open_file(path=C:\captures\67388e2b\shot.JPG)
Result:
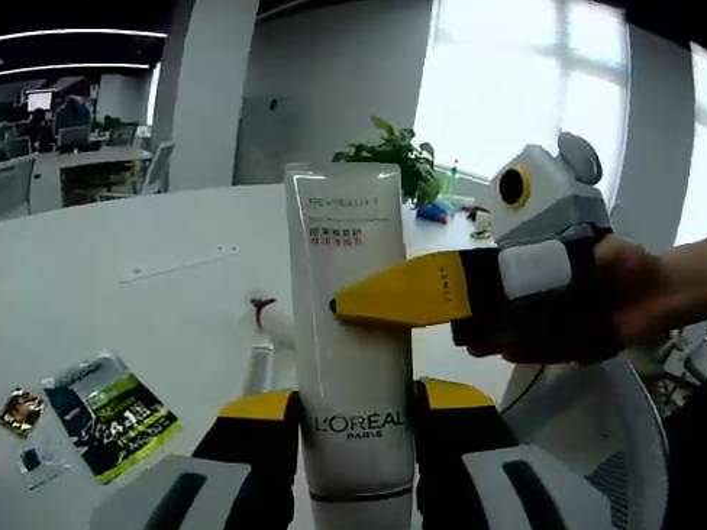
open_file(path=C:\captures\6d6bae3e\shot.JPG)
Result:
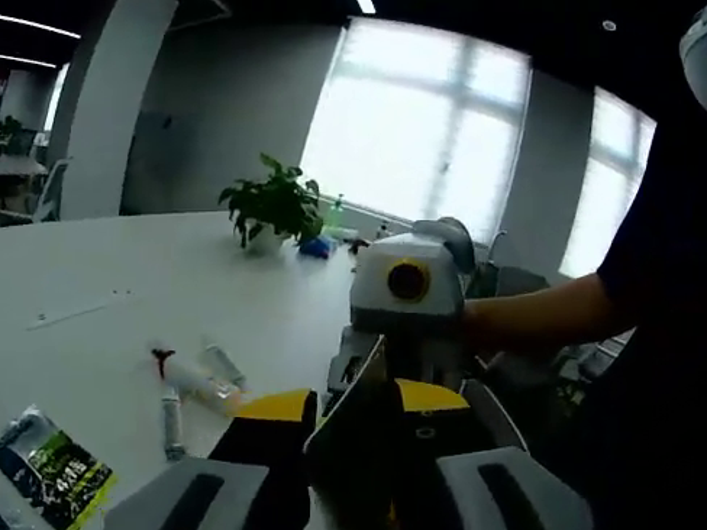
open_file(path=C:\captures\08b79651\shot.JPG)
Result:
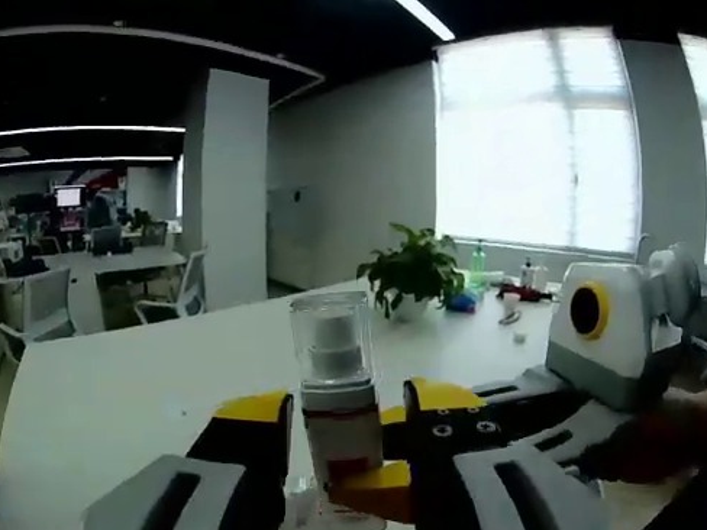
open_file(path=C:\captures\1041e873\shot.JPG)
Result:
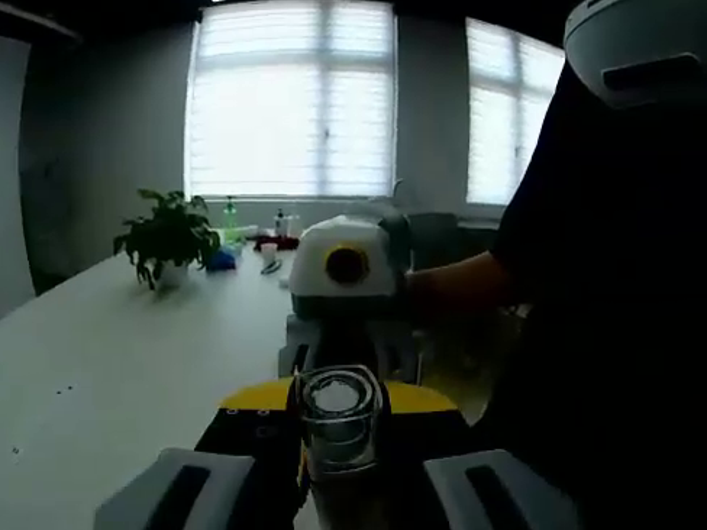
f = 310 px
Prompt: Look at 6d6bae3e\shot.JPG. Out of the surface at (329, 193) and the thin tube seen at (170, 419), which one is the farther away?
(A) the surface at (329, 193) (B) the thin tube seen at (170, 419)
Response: A

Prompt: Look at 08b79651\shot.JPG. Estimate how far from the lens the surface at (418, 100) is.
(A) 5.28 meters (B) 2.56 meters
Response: B

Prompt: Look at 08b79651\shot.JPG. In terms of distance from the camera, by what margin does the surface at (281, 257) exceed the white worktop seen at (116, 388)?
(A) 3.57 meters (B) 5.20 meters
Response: A

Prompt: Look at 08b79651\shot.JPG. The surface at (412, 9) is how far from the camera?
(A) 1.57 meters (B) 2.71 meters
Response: A

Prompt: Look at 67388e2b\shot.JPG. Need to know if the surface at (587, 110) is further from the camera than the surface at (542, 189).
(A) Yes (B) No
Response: A

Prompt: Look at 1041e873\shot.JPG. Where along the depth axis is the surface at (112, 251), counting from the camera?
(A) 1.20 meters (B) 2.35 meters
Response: B

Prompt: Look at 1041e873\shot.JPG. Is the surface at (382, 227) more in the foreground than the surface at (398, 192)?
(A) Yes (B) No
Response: A

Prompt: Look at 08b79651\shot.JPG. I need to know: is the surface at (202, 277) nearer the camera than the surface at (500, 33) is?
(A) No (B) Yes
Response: A

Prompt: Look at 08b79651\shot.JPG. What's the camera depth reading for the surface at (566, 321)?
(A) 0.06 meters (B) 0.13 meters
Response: B

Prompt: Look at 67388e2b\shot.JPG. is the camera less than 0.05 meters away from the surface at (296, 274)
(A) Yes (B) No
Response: B

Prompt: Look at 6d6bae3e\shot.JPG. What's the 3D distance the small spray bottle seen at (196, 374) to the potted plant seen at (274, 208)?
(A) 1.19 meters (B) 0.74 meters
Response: B

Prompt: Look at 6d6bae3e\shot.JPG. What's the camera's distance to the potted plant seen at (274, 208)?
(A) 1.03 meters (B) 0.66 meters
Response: A

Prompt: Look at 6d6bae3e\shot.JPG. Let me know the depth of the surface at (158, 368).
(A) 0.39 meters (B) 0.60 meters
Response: A

